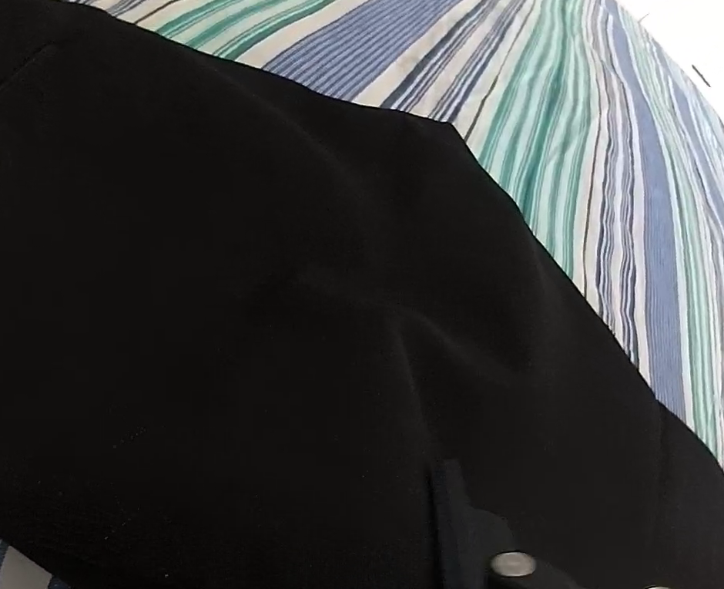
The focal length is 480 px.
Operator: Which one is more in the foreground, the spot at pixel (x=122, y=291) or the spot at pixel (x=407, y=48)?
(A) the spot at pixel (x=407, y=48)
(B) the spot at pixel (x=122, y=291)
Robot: (B)
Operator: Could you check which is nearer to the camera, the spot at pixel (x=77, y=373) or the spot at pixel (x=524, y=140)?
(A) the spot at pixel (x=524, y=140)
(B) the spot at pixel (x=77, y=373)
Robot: (B)
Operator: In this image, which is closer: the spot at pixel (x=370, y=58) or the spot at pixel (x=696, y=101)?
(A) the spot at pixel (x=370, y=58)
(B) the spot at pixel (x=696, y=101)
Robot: (A)
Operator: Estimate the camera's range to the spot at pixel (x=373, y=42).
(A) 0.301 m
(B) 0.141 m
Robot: (A)
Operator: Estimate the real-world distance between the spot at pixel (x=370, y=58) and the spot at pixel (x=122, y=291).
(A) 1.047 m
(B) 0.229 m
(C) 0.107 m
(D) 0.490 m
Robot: (B)
